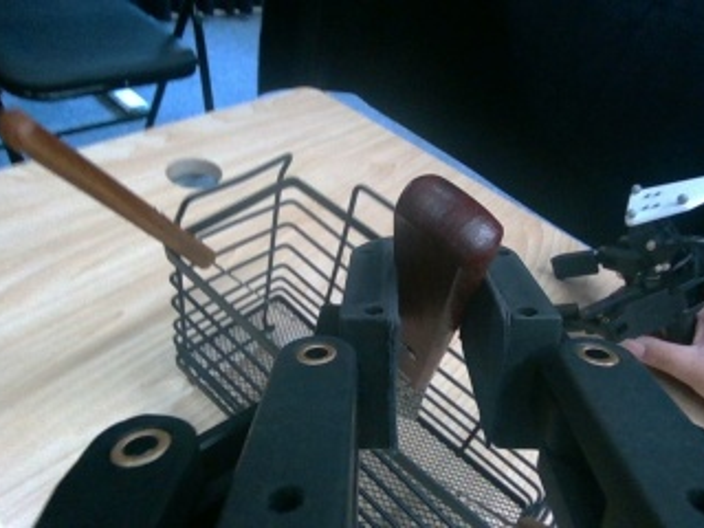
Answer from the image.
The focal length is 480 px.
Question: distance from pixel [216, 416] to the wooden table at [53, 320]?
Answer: About 129 mm.

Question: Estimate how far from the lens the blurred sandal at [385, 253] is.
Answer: I don't see any blurred sandal in this image.

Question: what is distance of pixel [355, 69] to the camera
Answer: Around 1573 mm.

